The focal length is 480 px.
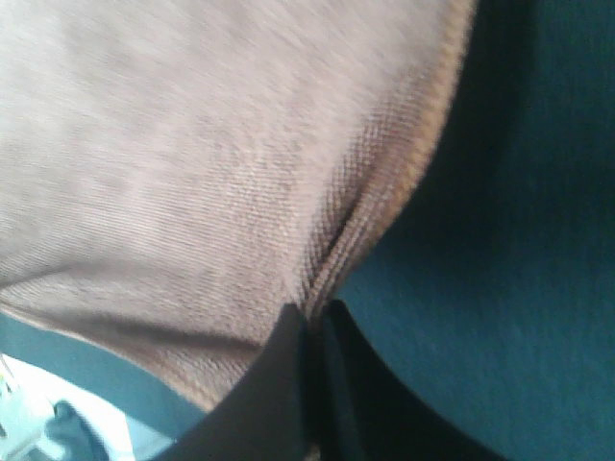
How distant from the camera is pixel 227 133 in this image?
0.562ft

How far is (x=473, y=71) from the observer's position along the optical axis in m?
0.125

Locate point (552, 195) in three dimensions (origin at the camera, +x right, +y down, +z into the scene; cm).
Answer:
(6.4, -0.5, 12.7)

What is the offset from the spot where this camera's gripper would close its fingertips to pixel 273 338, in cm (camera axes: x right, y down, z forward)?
(-0.7, -0.6, -2.3)

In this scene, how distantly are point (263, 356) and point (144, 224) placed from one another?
0.117 meters

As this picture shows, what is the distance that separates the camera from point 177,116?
182mm

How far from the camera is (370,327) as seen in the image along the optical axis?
173 millimetres

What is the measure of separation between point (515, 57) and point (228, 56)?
0.301 feet

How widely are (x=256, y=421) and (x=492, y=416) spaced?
0.118 meters

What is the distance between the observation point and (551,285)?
0.135 metres

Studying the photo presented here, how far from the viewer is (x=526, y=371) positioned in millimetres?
148

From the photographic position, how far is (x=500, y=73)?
0.403 feet

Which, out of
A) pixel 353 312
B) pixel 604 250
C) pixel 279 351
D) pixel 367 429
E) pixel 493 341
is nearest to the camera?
pixel 367 429

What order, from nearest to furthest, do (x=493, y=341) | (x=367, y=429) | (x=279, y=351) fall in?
(x=367, y=429)
(x=279, y=351)
(x=493, y=341)

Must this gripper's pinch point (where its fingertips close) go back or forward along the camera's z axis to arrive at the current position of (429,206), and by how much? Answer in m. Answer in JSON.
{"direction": "forward", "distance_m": 0.024}

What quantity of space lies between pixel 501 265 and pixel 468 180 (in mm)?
27

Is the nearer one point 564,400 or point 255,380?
point 255,380

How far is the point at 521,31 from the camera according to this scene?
11.7 cm

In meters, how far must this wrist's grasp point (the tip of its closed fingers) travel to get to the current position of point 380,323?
0.056

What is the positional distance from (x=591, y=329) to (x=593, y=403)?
0.024 m

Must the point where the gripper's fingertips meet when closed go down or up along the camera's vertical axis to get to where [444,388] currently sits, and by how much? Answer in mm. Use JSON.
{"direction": "down", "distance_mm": 28}

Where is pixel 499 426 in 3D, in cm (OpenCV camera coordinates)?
(6.3, 7.0, 15.9)

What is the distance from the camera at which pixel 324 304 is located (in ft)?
0.382

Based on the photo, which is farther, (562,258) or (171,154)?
(171,154)

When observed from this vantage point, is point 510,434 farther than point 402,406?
Yes

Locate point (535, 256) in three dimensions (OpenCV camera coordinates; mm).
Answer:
(63, 12, 135)

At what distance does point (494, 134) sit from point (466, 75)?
0.017 meters
